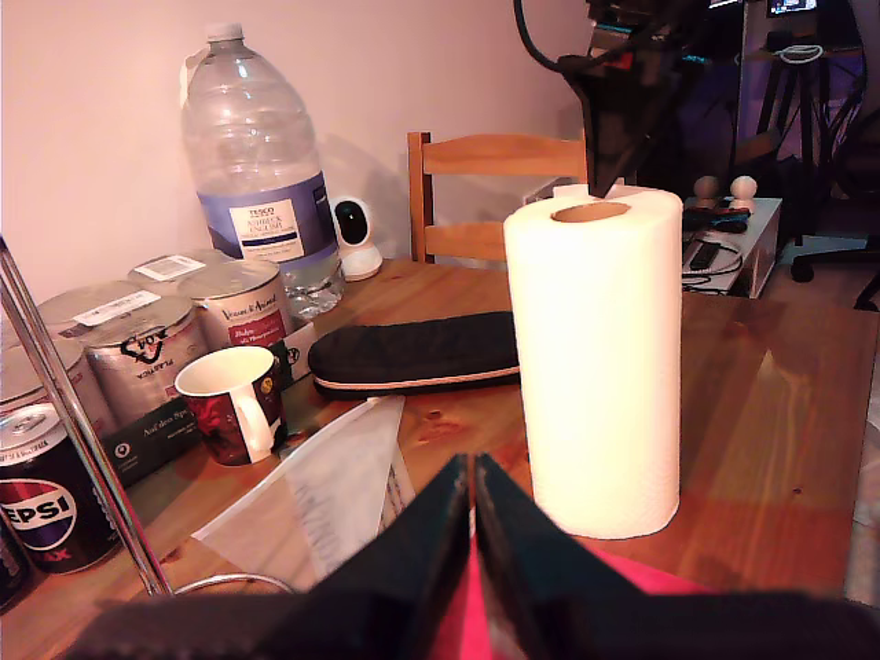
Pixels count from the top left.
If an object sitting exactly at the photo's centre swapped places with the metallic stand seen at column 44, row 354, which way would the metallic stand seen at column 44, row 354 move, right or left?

right

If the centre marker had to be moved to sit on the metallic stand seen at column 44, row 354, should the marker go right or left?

left

